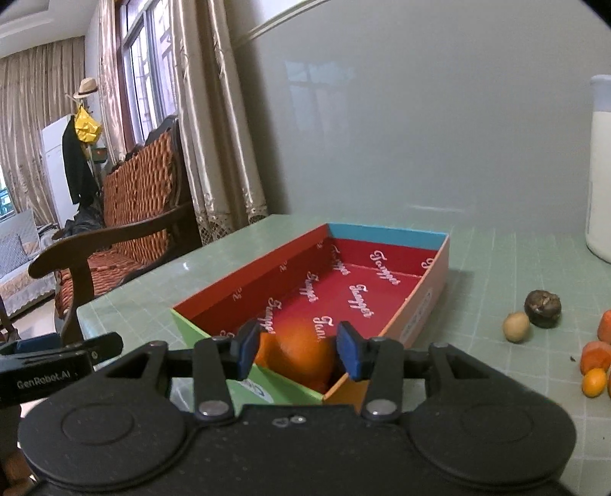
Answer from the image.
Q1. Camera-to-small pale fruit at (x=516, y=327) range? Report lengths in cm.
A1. 17.6 centimeters.

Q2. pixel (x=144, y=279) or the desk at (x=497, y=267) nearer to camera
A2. The desk at (x=497, y=267).

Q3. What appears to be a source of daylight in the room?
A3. Daylight appears to enter through the windows on the left side of the room.

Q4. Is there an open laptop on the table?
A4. No, there is not.

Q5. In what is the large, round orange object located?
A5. The large, round orange object is in an open box with a red interior.

